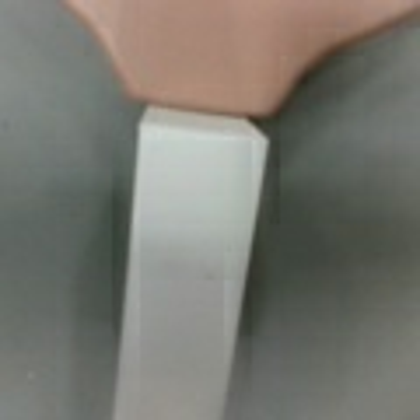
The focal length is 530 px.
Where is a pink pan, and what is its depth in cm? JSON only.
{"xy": [218, 47], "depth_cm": 10.1}
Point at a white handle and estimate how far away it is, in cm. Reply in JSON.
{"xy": [194, 271], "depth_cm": 9.0}
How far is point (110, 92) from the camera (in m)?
0.120
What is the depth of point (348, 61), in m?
0.122
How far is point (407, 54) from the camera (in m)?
0.121
